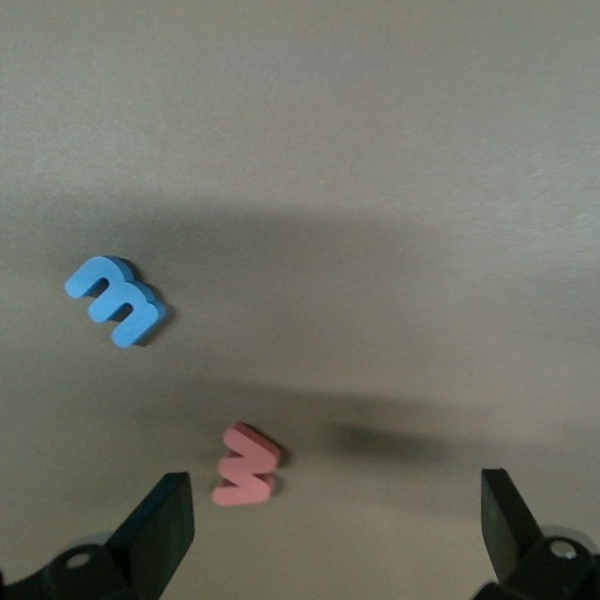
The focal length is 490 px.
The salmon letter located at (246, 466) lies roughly 62 mm from the fingertips.
